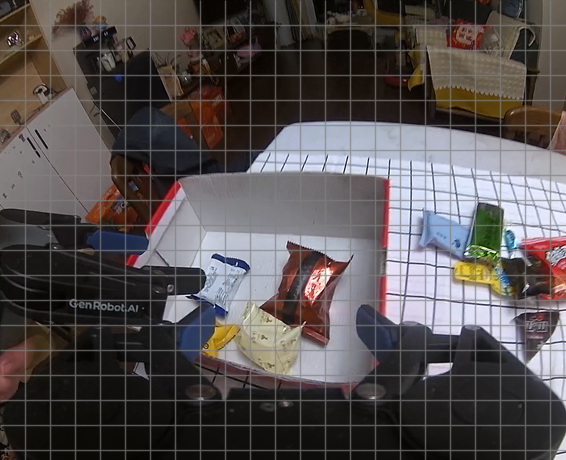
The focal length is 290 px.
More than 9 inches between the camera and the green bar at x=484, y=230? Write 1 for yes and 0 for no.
1

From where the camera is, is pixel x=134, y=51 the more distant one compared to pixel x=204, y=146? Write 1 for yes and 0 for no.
1

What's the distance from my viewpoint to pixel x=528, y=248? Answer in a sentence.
From the viewpoint of this photo, pixel x=528, y=248 is 11.3 inches away.

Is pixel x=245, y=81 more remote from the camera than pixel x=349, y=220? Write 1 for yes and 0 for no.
1

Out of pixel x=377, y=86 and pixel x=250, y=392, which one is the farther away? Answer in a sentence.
Depth comparison of pixel x=377, y=86 and pixel x=250, y=392: the farther is pixel x=377, y=86.

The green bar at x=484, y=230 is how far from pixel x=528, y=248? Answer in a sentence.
The actual distance between pixel x=528, y=248 and the green bar at x=484, y=230 is close to 3.0 inches.

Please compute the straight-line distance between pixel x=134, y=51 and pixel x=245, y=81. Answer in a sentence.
The segment joining pixel x=134, y=51 and pixel x=245, y=81 has a length of 58.0 inches.

